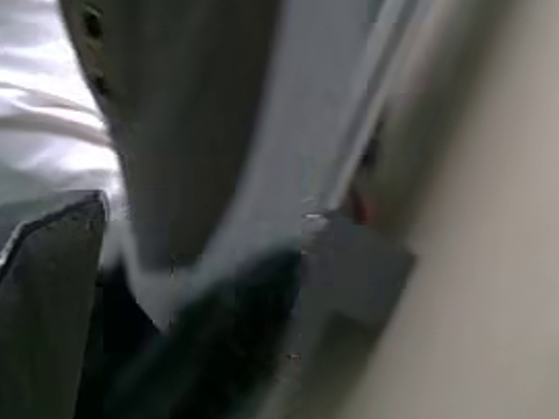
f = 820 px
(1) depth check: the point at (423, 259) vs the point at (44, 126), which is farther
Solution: The point at (44, 126).
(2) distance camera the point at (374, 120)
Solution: 0.338 metres or so.
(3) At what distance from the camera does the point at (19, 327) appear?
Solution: It's 0.073 metres away.
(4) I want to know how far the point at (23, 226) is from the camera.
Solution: About 0.078 metres from the camera.
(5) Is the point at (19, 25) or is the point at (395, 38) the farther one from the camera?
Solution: I'd go with the point at (19, 25).
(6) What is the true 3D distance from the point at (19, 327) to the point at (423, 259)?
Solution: Close to 0.284 metres.
